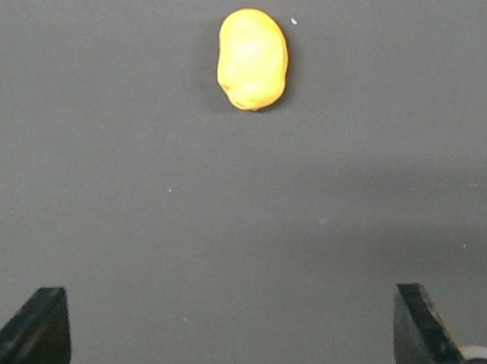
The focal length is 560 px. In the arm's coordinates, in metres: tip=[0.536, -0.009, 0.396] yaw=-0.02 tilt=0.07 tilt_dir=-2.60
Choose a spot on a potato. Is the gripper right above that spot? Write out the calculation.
Potato: at (254, 59)
Going straight down, the gripper lands at: (283, 121)
Gap right in the picture ≈ -0.024 m
Gap up in the picture ≈ 0.066 m
Picture right, in the arm's axes = (cos(yaw), sin(yaw)) = (cos(-0.02), sin(-0.02)) = (1.000, -0.020)
Picture up, in the arm's axes = (-sin(yaw), cos(yaw)) = (0.020, 1.000)
Move = gap right × picture right + gap up × picture up = -0.024 × (1.000, -0.020) + 0.066 × (0.020, 1.000) = (-0.023, 0.066) m
New position = tip + move = (0.536, -0.009) + (-0.023, 0.066) = (0.513, 0.057) m
Distance to move = √((-0.023)² + 0.066²) = 0.070 m
Lined up (within 0.02 m)? 0.070 ≥ 0.02, so no
